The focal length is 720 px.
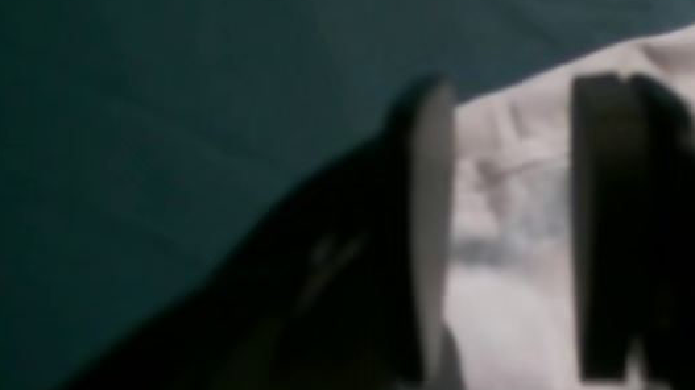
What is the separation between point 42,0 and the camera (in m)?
0.201

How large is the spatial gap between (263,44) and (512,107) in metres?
0.075

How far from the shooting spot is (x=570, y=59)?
0.247 metres

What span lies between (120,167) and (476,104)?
3.85 inches

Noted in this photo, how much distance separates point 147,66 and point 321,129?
0.047 m

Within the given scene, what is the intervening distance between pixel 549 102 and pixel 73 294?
5.60 inches

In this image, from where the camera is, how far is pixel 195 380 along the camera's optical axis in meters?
0.069

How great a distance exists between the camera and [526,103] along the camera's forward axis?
222 millimetres

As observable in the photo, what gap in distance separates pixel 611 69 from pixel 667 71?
0.022 meters

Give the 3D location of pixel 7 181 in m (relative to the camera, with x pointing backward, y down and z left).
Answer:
(-0.196, -0.003, 0.077)

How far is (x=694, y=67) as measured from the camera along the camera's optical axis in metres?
0.243

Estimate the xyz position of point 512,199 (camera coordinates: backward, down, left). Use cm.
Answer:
(-21.3, 0.1, -5.0)

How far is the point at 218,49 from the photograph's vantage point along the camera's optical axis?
21.2cm

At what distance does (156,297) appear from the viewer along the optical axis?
20.3 centimetres

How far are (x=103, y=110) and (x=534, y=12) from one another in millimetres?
137

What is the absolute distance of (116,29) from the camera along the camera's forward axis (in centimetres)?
20.5

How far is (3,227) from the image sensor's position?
0.194 m

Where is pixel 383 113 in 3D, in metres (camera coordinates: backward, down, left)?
(-0.224, -0.025, -0.012)
